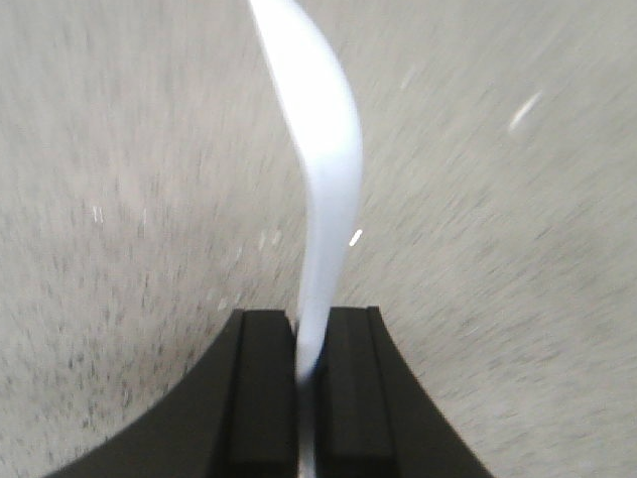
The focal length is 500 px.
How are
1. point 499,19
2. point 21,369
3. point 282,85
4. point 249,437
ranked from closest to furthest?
point 249,437 < point 21,369 < point 282,85 < point 499,19

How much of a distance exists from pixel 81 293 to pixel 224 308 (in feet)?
0.24

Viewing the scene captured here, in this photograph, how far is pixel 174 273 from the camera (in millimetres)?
263

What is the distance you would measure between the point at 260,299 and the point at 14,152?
15.7 cm

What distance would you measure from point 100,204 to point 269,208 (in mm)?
91

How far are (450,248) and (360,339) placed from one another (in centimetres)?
19.7

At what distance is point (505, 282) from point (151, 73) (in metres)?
0.24

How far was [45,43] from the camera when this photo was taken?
0.29 meters

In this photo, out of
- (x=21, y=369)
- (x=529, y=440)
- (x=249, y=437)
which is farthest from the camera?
(x=529, y=440)

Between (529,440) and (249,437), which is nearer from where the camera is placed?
(249,437)

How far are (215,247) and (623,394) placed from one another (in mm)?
232

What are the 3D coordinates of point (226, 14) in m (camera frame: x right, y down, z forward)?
(-0.058, -0.141, 0.307)

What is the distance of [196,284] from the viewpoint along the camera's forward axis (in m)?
0.26

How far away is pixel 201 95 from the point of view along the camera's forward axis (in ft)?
0.96

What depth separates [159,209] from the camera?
0.27m

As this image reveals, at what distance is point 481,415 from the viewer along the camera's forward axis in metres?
0.26

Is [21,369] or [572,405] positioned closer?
[21,369]

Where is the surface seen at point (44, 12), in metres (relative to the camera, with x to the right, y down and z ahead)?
(-0.165, -0.136, 0.293)

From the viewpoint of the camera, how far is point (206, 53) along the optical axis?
0.982ft

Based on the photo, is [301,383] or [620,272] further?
[620,272]

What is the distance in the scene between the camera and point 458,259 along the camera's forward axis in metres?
0.28

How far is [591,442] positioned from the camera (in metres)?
0.27

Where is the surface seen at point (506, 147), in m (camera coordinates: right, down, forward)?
(0.115, -0.056, 0.309)
